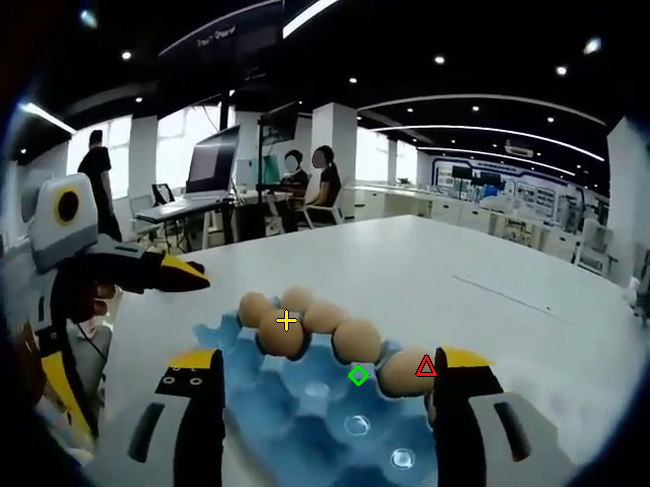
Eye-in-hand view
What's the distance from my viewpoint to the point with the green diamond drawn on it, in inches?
5.4 inches

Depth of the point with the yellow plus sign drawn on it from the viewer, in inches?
6.9 inches

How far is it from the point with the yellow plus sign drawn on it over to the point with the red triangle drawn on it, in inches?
4.7 inches

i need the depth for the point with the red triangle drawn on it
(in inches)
5.1 inches

